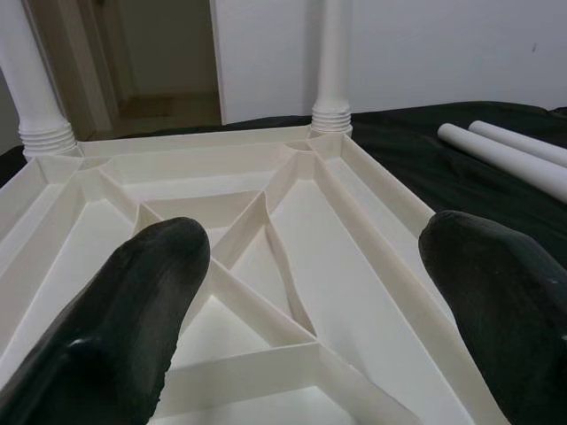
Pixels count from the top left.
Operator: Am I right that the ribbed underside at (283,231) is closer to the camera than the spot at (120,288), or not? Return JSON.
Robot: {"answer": false}
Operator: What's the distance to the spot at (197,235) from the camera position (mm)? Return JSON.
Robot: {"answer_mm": 95}
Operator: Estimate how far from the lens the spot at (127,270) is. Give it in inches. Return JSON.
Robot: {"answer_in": 2.7}
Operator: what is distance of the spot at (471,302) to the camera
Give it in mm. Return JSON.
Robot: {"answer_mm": 79}
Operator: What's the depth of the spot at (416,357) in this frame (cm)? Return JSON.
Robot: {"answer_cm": 19.7}
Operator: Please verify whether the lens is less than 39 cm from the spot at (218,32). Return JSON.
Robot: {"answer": false}
